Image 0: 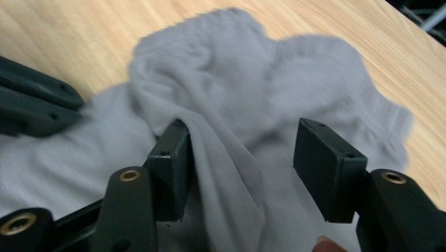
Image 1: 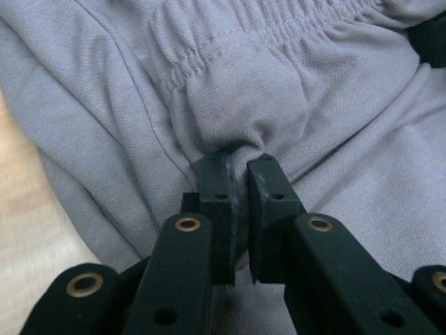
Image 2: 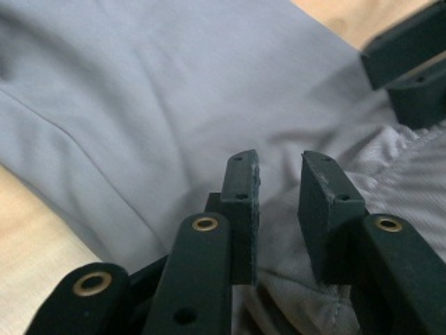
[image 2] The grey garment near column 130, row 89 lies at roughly 17.6 cm from the camera.
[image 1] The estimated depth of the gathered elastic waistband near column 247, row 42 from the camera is 10.6 cm.
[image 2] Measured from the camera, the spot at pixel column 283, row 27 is 21.2 cm away.
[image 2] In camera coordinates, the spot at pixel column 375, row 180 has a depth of 10.0 cm.
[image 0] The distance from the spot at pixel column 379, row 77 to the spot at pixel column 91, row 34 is 24.0 cm.
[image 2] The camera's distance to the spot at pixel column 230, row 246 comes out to 6.4 cm.
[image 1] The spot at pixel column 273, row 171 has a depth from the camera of 9.0 cm.
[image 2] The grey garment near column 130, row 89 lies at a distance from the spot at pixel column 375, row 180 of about 13.8 cm.
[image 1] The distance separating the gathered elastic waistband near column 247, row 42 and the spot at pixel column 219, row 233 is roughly 6.7 cm.
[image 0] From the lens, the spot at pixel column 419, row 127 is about 18.9 cm away.
